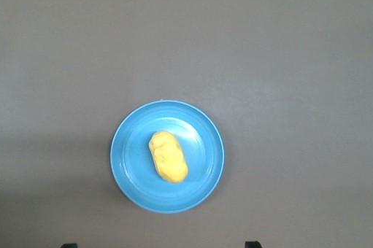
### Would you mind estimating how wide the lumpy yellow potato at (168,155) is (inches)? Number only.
1.9

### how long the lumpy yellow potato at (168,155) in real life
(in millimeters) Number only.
89

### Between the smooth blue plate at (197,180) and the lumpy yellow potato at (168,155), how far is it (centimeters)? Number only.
8.8

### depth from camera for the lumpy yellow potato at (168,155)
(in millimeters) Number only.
457

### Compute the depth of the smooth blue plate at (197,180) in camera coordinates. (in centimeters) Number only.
51.1

